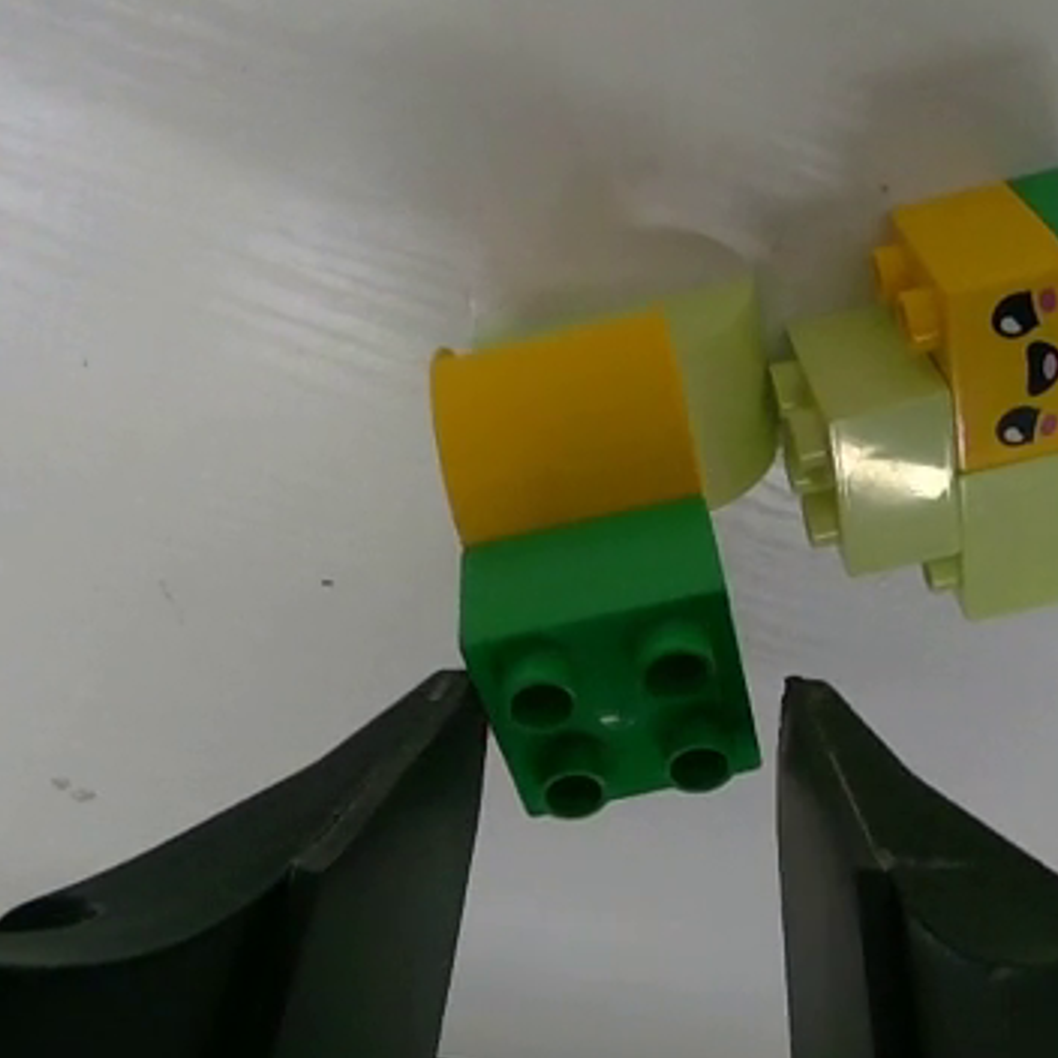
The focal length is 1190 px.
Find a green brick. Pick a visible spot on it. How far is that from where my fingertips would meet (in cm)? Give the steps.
Where the fingertips would meet: at (610, 702), depth ≈ 14.9 cm
Green brick: at (593, 626), depth ≈ 13.9 cm
Forward = object depth - fingertip depth = 13.9 - 14.9 = -1.0 cm
Right of the fingertips ≈ -0.2 cm
Down from the fingertips ≈ -1.0 cm
Straight-line distance = √(forward² + right² + down²) = √((-1.0)² + (-0.2)² + (-1.0)²) = 1.4 cm
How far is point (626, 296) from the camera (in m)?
0.197
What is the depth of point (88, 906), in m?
0.074
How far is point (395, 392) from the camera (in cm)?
20.2
